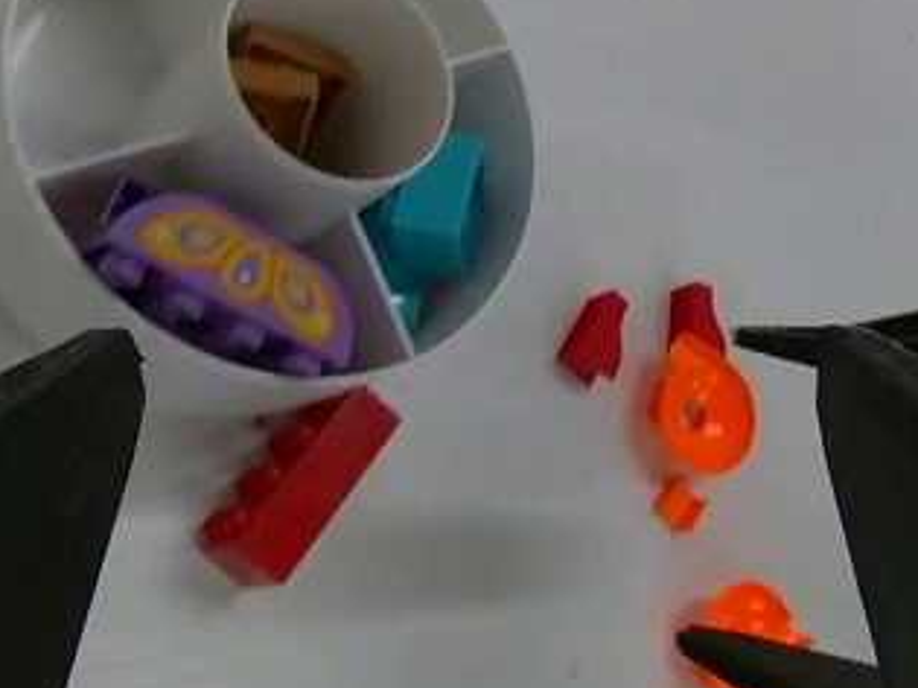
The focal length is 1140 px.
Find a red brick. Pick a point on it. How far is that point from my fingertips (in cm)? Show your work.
Where the fingertips would meet: pixel (470, 353), depth ≈ 14.9 cm
Red brick: pixel (301, 482), depth ≈ 33.4 cm
Forward = object depth − fingertip depth = 33.4 − 14.9 = 18.5 cm
Right of the fingertips ≈ -5.7 cm
Down from the fingertips ≈ 5.8 cm
Total distance = √(forward² + right² + down²) = √(18.5² + (-5.7)² + 5.8²) = 20.2 cm
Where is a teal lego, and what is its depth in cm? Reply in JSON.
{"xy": [429, 214], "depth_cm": 31.4}
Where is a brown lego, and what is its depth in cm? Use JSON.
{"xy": [284, 83], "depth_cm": 29.6}
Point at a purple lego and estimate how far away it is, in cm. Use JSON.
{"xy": [225, 278], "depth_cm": 25.7}
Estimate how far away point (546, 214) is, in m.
0.456
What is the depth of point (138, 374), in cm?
15.3
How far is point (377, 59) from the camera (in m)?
0.308
